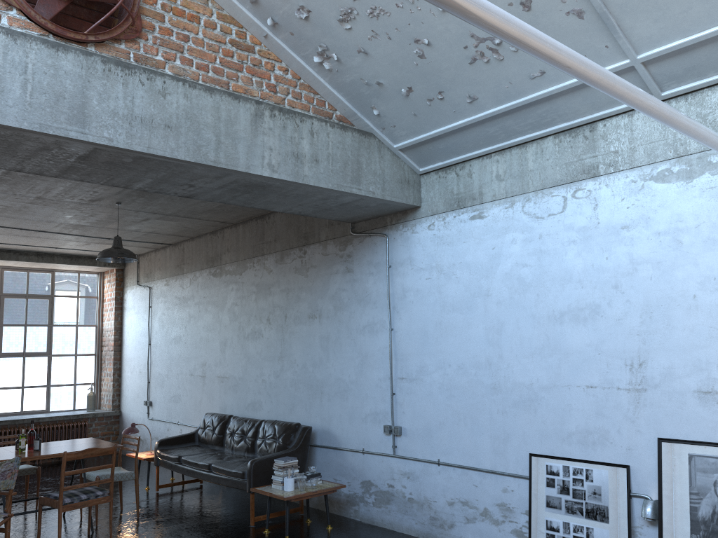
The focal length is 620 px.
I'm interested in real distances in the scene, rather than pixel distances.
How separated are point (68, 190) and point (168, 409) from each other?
15.8 feet

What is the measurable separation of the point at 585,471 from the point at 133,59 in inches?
191

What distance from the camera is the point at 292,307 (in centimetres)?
828

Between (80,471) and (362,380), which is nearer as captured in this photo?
(80,471)

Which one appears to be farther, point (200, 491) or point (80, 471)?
point (200, 491)

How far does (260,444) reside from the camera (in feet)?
25.9

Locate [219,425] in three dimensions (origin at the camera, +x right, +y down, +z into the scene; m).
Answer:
(-1.97, 2.21, 8.77)

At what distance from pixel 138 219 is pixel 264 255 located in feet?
6.47

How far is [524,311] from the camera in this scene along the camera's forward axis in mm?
5601

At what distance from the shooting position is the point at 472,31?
4803mm

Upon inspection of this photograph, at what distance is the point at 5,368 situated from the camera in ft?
39.1

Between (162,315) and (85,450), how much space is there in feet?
16.8

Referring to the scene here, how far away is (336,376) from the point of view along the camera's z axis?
24.6ft

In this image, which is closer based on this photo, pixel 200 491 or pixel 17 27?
pixel 17 27

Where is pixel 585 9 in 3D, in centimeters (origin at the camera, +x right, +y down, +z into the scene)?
(157, -181, 433)

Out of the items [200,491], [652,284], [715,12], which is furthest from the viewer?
[200,491]

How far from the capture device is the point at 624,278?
494 centimetres

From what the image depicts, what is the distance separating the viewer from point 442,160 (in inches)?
251

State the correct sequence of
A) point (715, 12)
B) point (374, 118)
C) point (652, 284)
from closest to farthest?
1. point (715, 12)
2. point (652, 284)
3. point (374, 118)

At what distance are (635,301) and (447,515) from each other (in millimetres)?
2814

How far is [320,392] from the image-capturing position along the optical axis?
7.71m

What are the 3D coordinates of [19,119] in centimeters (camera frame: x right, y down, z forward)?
(-223, -99, 409)

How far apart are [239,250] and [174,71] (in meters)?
4.62
